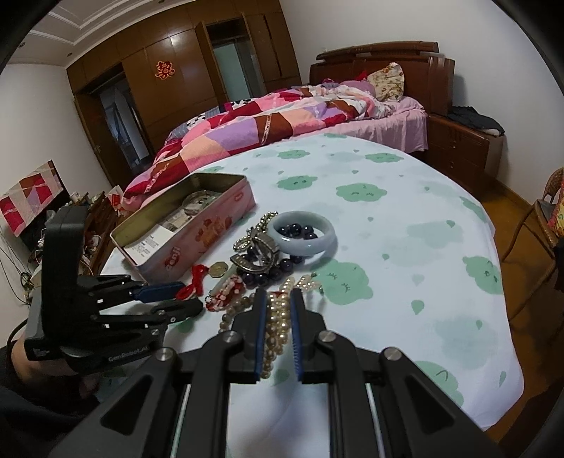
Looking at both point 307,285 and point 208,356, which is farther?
point 307,285

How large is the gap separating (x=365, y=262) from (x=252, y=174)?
29.1 cm

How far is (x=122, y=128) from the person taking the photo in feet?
10.403

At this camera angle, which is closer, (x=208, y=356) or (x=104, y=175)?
(x=208, y=356)

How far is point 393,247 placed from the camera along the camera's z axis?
19.4 centimetres

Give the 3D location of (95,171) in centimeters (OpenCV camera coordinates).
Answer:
(-263.0, -101.2, 221.8)

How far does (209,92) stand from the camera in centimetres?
260.6

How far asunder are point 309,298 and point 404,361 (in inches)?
5.00

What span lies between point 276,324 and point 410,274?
131 mm

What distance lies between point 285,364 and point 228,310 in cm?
7.4

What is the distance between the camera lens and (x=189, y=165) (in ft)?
2.992

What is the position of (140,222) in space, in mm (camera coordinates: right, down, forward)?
(-229, -30, 317)

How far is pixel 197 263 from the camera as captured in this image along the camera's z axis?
0.253 meters

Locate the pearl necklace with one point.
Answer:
(275,328)

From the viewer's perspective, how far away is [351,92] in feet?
3.811

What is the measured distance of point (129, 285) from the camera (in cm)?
18.3

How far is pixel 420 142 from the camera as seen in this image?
1.143 meters

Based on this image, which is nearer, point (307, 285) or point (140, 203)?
point (307, 285)
